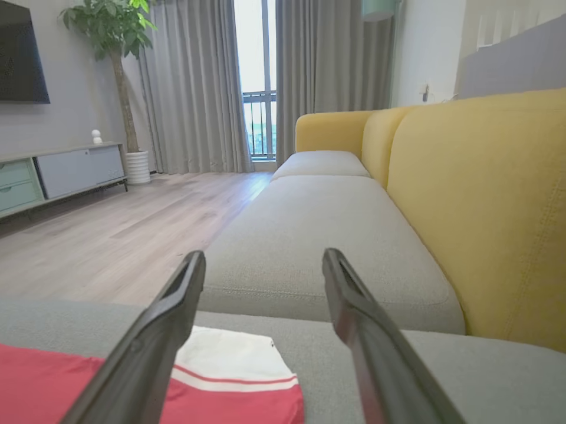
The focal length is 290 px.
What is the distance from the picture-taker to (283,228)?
0.774m

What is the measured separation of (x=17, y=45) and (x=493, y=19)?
306.3 centimetres

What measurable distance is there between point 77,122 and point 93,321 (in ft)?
9.989

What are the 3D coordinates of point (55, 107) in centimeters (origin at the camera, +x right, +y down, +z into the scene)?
(-203.6, -94.4, 247.5)

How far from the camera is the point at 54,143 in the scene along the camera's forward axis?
2.455 metres

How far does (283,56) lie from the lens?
3416 mm

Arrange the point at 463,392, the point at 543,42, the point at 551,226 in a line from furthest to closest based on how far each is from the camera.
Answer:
the point at 543,42 → the point at 551,226 → the point at 463,392

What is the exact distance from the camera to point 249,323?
414 mm

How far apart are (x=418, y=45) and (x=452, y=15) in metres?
0.716

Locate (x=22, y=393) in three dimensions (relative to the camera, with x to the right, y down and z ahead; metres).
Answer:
(-0.275, 0.191, 0.261)

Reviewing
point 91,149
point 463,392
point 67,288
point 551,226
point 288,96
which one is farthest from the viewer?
point 288,96

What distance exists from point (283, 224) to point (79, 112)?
2954mm

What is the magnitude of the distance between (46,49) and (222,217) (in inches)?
86.30

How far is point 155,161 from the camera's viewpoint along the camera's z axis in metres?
3.923

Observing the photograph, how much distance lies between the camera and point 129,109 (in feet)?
10.440

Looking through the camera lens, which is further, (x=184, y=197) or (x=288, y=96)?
(x=288, y=96)

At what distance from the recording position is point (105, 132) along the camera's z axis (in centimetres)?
306.0

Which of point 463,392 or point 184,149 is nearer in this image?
point 463,392

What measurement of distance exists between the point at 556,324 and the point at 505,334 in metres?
0.068

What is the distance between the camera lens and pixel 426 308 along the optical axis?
0.516 metres

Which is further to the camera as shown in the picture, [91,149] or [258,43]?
[258,43]

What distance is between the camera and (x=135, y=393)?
55mm

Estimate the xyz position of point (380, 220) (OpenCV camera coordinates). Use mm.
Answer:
(273, 26, 843)
